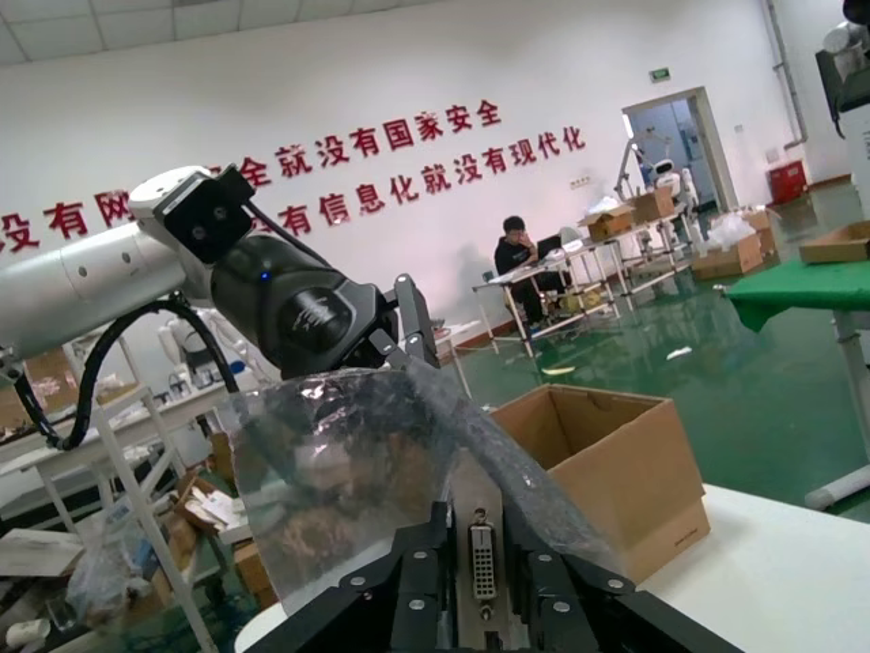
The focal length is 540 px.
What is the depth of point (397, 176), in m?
5.179
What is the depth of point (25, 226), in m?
4.159
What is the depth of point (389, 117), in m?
5.147
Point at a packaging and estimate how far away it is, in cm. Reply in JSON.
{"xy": [615, 449], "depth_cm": 55.1}
